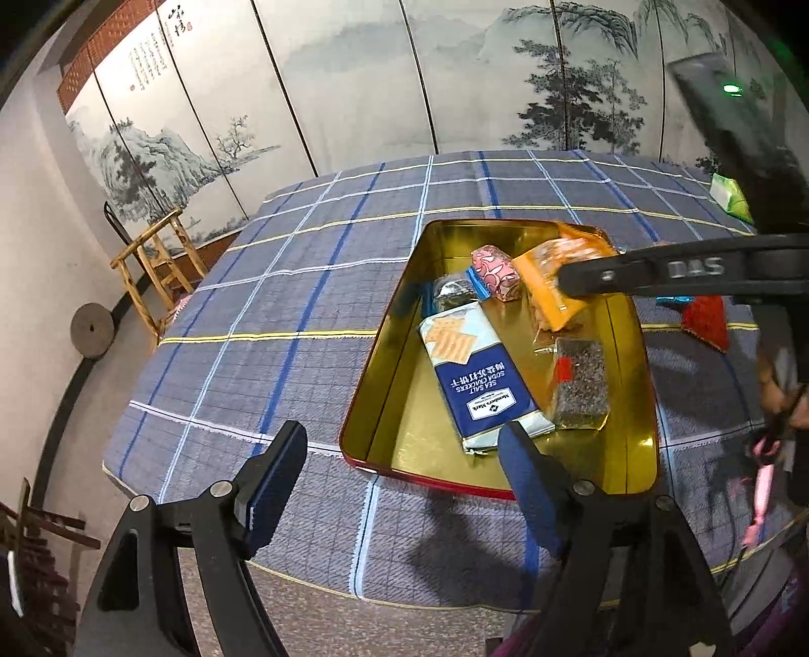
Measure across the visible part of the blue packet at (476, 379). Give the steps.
True span ≈ 5.3 cm
Opposite edges: (442, 392), (514, 365)
Span in pixels = √((514 − 442)² + (392 − 365)²) = 77 px
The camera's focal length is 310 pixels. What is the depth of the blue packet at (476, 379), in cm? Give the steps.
Depth = focal length × true span / span in pixels = 310 × 5.3 / 77 = 21.3 cm
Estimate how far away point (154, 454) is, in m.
0.239
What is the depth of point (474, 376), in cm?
20.5
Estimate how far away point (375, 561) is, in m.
0.157
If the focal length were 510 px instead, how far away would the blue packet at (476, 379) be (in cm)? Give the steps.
Depth = focal length × true span / span in pixels = 510 × 5.3 / 77 = 35.1 cm
